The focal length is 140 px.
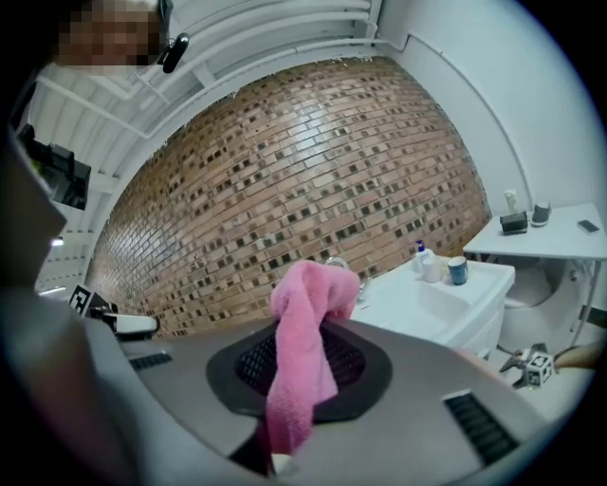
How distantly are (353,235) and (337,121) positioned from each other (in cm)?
70.6

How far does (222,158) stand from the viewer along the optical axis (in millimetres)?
762

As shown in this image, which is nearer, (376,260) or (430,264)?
(430,264)

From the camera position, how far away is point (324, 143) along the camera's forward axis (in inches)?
28.32

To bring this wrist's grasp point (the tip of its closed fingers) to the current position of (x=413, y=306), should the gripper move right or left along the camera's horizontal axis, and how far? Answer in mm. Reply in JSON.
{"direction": "right", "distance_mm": 465}

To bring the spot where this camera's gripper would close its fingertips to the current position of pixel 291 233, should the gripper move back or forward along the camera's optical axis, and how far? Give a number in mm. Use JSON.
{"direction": "forward", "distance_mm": 641}

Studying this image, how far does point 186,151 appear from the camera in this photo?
785mm

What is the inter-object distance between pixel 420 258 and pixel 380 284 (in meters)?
0.243

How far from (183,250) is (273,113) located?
108.2 centimetres

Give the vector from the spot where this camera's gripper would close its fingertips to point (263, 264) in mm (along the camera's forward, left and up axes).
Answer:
(658, 214, -74)

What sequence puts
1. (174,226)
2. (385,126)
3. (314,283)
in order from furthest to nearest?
1. (174,226)
2. (385,126)
3. (314,283)

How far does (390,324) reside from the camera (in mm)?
463

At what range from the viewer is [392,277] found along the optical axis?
0.690 meters

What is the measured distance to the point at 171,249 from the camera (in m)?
0.812

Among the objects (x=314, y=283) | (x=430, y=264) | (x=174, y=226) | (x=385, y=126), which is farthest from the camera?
(x=174, y=226)

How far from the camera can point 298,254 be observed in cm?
74.9

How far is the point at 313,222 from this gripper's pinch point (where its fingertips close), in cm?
65.2

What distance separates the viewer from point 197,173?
2.553 feet

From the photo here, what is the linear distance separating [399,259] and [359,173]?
20.96 inches

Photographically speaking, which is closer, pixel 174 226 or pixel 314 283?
pixel 314 283

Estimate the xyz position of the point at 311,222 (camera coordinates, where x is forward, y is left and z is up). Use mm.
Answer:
(739, -43, 97)

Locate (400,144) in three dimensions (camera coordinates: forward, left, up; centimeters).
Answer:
(68.8, -60.4, 60.0)

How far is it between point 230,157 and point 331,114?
2.230 ft

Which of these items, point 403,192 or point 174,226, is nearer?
point 403,192

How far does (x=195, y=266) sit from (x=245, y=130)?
3.067 feet

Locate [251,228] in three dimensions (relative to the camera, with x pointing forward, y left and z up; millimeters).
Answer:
(760, 284, 71)

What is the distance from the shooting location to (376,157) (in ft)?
2.307
